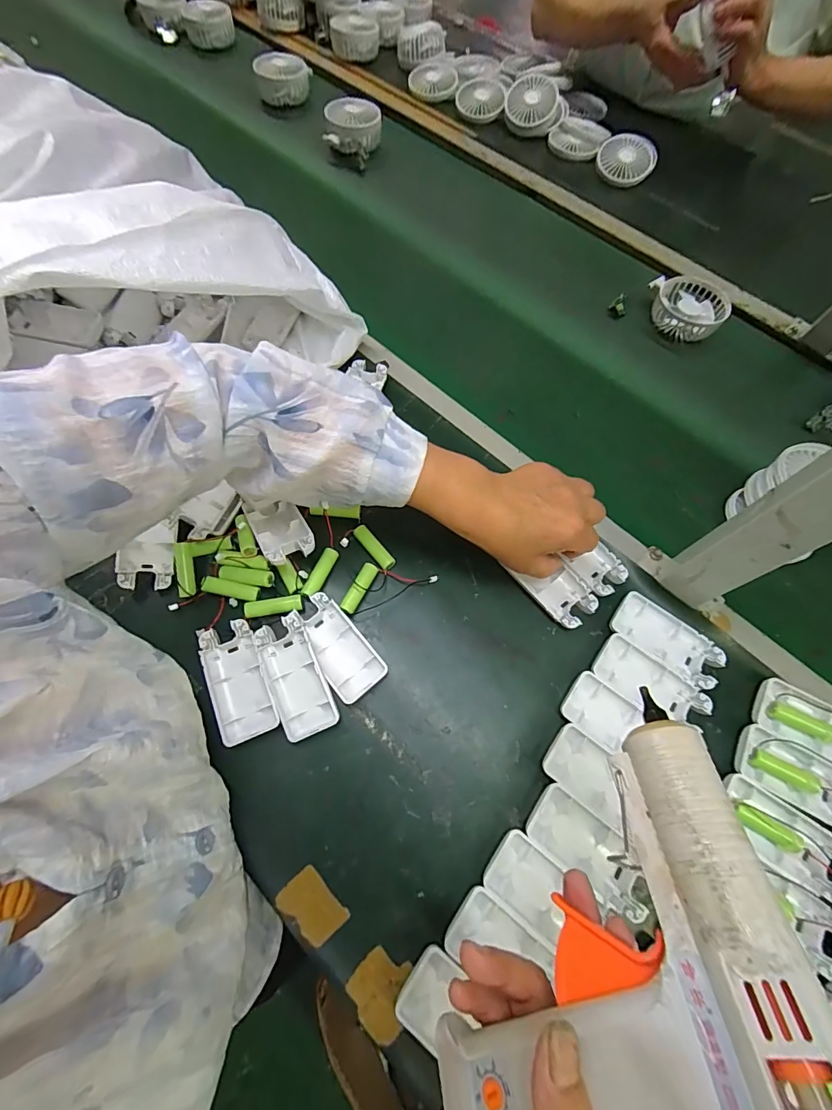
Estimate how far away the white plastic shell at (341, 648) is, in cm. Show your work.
Endpoints: (310, 599), (378, 683)
Physical size: about 9.5 cm
Size in the image = sqrt((378 - 310)^2 + (683 - 599)^2) = 108 px
Focal length: about 430 px
Distance from the camera = focal length * physical size / size in the image = 430 * 9.5 / 108 = 37.8 cm
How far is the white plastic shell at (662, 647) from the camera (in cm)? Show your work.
Endpoints: (615, 612), (717, 682)
Physical size: about 11.1 cm
Size in the image = sqrt((717 - 615)^2 + (682 - 612)^2) = 124 px
Distance from the camera = focal length * physical size / size in the image = 430 * 11.1 / 124 = 38.5 cm
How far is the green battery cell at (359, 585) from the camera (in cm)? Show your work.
Endpoints: (374, 564), (344, 612)
Physical size: about 5.2 cm
Size in the image = sqrt((374 - 344)^2 + (612 - 564)^2) = 57 px
Distance from the camera = focal length * physical size / size in the image = 430 * 5.2 / 57 = 39.2 cm
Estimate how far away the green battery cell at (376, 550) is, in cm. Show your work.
Endpoints: (356, 527), (392, 568)
Physical size: about 5.3 cm
Size in the image = sqrt((392 - 356)^2 + (568 - 527)^2) = 55 px
Distance from the camera = focal length * physical size / size in the image = 430 * 5.3 / 55 = 41.4 cm
